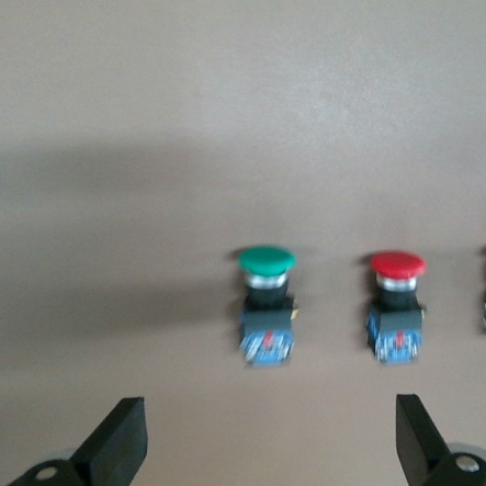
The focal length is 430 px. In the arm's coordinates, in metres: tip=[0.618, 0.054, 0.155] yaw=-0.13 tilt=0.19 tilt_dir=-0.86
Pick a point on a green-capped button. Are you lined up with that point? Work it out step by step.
Green-capped button: pixel (266, 260)
Going straight down, the gripper lands at: (254, 295)
Error right in the picture ≈ 0.008 m
Error up in the picture ≈ 0.023 m
Picture right, in the arm's axes = (cos(yaw), sin(yaw)) = (cos(-0.13), sin(-0.13)) = (0.992, -0.130)
Picture up, in the arm's axes = (-sin(yaw), cos(yaw)) = (0.130, 0.992)
Move = error right · picture right + error up · picture up = 0.008 · (0.992, -0.130) + 0.023 · (0.130, 0.992) = (0.011, 0.022) m
Goal = tip + move = (0.618, 0.054) + (0.011, 0.022) = (0.629, 0.076) m
Distance to move = √(0.011² + 0.022²) = 0.025 m
Lined up (within 0.02 m)? 0.025 ≥ 0.02, so no
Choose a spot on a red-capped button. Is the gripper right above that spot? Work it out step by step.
Red-capped button: pixel (392, 263)
Going straight down, the gripper lands at: (254, 295)
Error right in the picture ≈ 0.097 m
Error up in the picture ≈ 0.015 m
Picture right, in the arm's axes = (cos(yaw), sin(yaw)) = (cos(-0.13), sin(-0.13)) = (0.992, -0.130)
Picture up, in the arm's axes = (-sin(yaw), cos(yaw)) = (0.130, 0.992)
Move = error right · picture right + error up · picture up = 0.097 · (0.992, -0.130) + 0.015 · (0.130, 0.992) = (0.098, 0.002) m
Goal = tip + move = (0.618, 0.054) + (0.098, 0.002) = (0.716, 0.056) m
Distance to move = √(0.098² + 0.002²) = 0.098 m
Lined up (within 0.02 m)? 0.098 ≥ 0.02, so no
